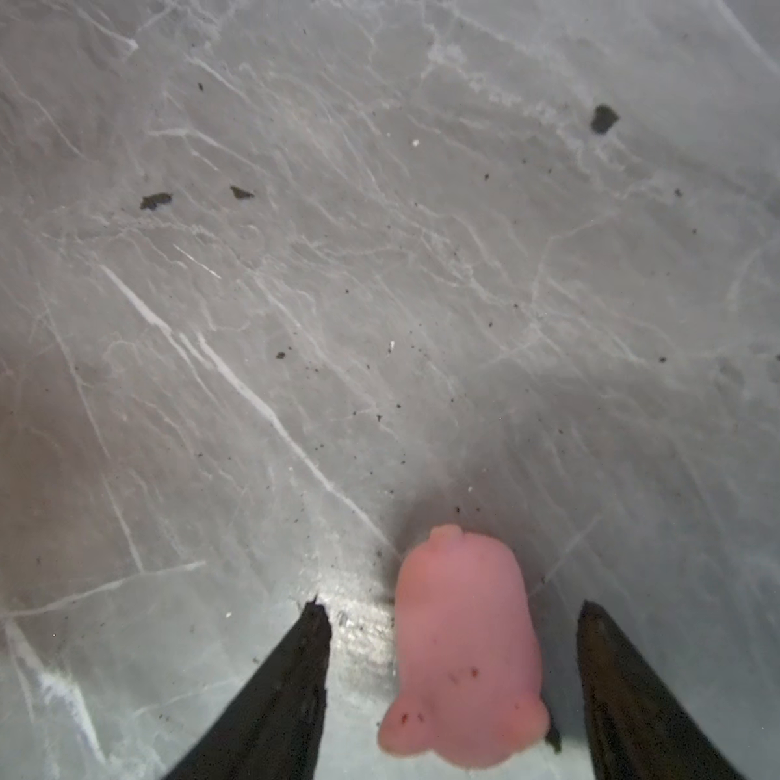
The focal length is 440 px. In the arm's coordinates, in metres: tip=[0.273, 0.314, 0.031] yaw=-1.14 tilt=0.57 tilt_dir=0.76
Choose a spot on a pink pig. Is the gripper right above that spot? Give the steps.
Pink pig: at (465, 710)
Spot straight below the gripper: (448, 627)
Error right in the picture ~ 0.005 m
Error up in the picture ~ -0.012 m
Picture right, in the arm's axes = (cos(yaw), sin(yaw)) = (cos(-1.14), sin(-1.14)) = (0.418, -0.909)
Picture up, in the arm's axes = (-sin(yaw), cos(yaw)) = (0.909, 0.418)
Move = error right * picture right + error up * picture up = 0.005 * (0.418, -0.909) + (-0.012) * (0.909, 0.418) = (-0.009, -0.010) m
New position = tip + move = (0.273, 0.314) + (-0.009, -0.010) = (0.264, 0.304) m
Distance to move = sqrt((-0.009)**2 + (-0.010)**2) = 0.013 m
Lined up (within 0.02 m)? 0.013 < 0.02, so yes
